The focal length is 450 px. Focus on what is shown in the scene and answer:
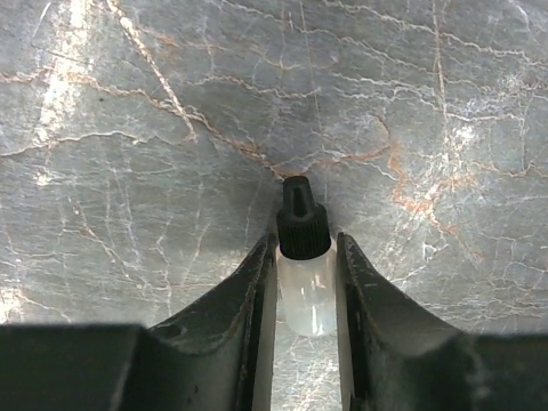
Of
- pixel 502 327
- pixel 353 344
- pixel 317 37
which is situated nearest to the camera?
pixel 353 344

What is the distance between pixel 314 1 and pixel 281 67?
20 millimetres

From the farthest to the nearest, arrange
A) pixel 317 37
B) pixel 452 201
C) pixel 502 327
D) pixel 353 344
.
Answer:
pixel 502 327 > pixel 452 201 > pixel 317 37 > pixel 353 344

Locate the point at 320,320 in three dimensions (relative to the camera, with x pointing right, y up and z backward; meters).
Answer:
(0.017, -0.041, -0.160)

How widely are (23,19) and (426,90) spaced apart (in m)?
0.112

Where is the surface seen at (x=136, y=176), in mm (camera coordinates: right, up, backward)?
(-41, 9, -137)

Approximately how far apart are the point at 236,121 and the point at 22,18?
5.9 centimetres

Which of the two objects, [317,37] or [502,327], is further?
[502,327]

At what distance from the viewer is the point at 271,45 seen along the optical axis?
0.406 ft

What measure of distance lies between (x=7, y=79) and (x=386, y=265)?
131 mm

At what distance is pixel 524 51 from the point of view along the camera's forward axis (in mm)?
132

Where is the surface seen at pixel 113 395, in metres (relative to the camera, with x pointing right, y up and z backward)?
(-0.012, -0.014, -0.034)

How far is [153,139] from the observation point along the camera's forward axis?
0.132 m

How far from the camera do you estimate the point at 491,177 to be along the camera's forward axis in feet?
0.497

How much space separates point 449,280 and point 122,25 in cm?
14.2

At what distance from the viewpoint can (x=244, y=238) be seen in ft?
0.494

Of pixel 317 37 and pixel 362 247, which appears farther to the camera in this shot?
pixel 362 247

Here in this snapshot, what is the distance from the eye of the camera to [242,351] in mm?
73

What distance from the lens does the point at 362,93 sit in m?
0.133

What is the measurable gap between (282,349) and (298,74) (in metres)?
0.105

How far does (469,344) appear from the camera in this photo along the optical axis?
3.4 centimetres

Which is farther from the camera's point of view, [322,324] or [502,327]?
[502,327]

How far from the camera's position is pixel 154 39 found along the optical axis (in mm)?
120
